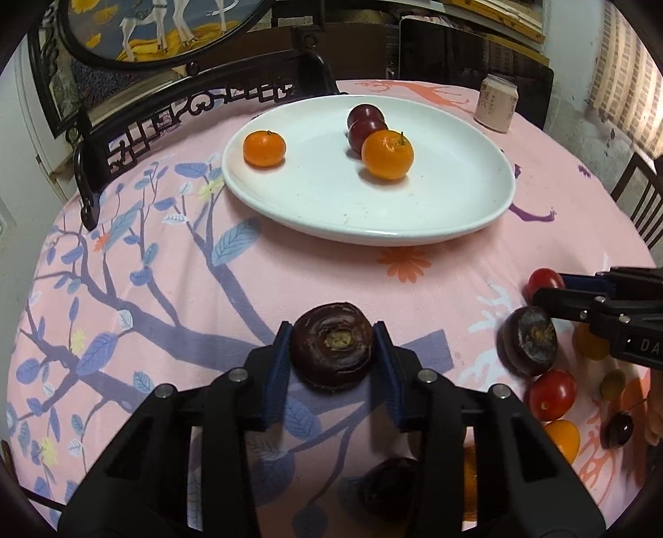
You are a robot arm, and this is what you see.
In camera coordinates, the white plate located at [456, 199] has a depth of 188 mm.
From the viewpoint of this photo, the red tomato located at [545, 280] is 121 mm away.
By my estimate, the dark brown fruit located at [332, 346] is 106 mm from the camera.
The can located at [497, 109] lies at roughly 280 mm from the camera.
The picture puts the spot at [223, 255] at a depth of 158 mm.
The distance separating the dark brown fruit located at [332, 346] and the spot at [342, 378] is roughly 15 mm.
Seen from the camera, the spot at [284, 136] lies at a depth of 244 mm.
